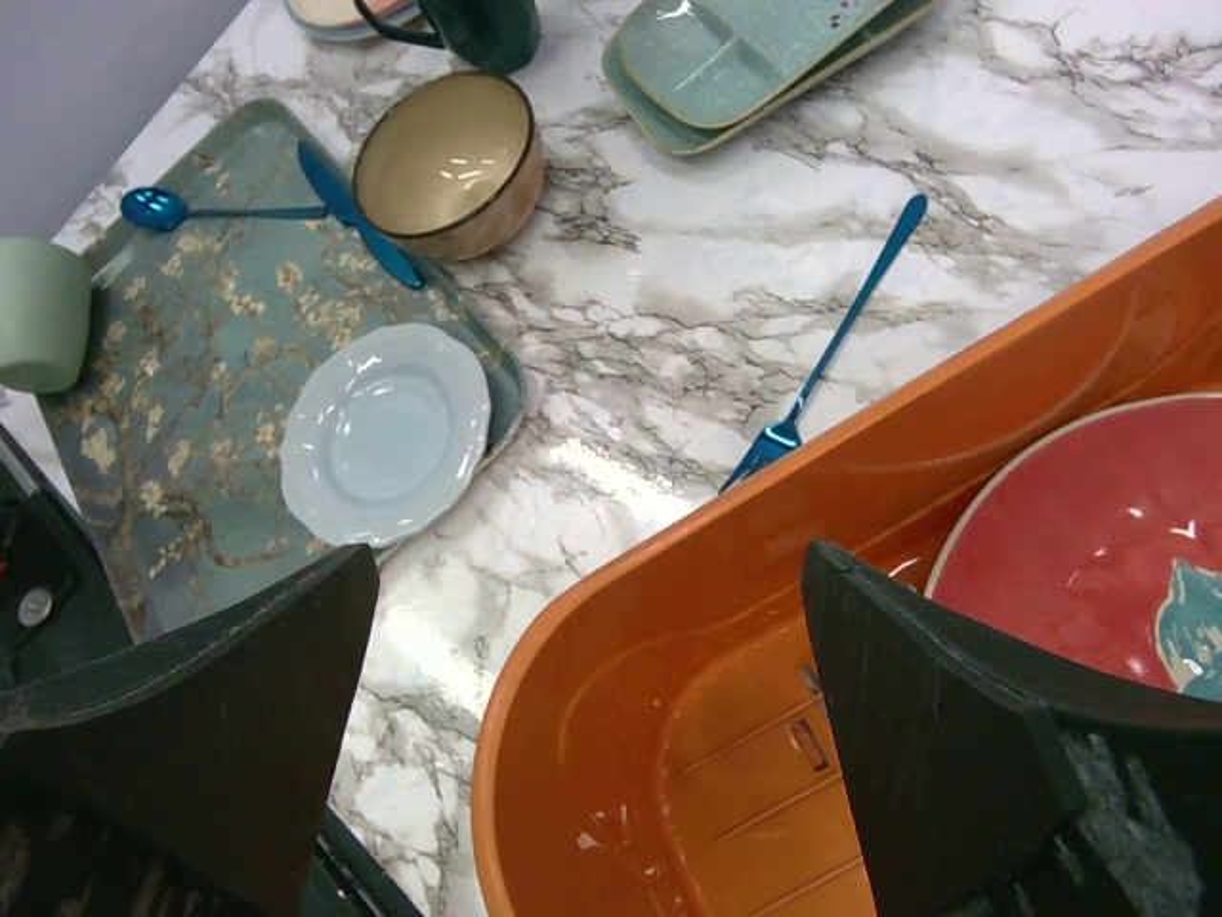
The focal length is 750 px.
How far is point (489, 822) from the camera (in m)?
0.217
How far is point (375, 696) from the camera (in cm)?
43.3
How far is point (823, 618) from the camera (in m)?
0.133
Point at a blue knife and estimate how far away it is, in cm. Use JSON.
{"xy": [333, 190], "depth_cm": 58.3}
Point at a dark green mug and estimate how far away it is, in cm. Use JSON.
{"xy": [489, 33], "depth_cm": 52.0}
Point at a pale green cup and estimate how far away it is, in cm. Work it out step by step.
Pixel: (44, 277)
Edges: (45, 243), (45, 392)
Span in pixels = 392 - 243 = 149 px
Real span: about 12.1 cm
Distance = focal length * real span / span in pixels = 750 * 12.1 / 149 = 60.9 cm
